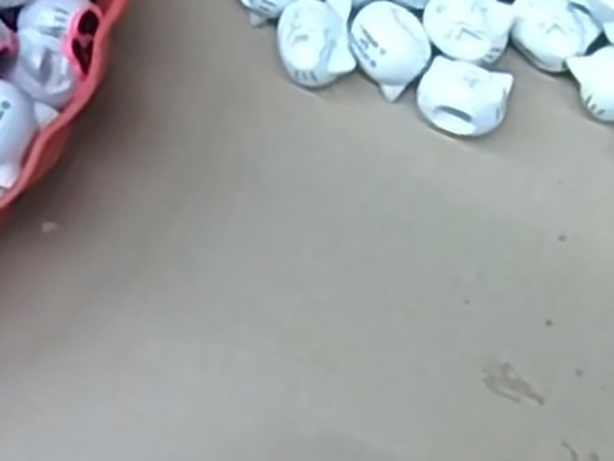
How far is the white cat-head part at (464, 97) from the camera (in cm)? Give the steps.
Opposite edges: (416, 88), (506, 112)
Physical size ≈ 2.8 cm
Apparent size = √((506 - 416)² + (112 - 88)²) = 93 px
Focal length ≈ 1050 px
Depth = focal length · physical size / apparent size = 1050 · 2.8 / 93 = 31.6 cm
